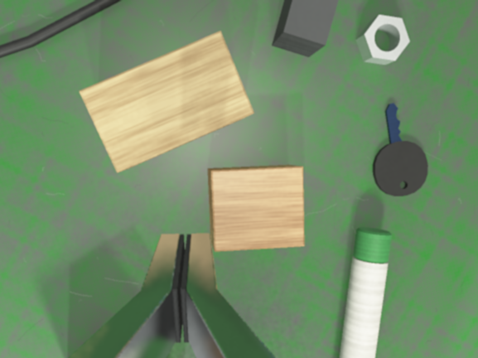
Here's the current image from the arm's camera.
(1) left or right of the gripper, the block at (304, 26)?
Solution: Confirmed: right.
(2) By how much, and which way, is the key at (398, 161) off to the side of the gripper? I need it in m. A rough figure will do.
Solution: 0.10 metres right, approximately.
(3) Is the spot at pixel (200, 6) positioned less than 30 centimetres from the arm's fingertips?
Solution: yes
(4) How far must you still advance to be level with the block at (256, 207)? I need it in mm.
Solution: About 53 millimetres.
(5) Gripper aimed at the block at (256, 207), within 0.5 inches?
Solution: no
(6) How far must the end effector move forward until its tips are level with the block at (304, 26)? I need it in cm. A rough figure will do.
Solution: The block at (304, 26): 8 centimetres.
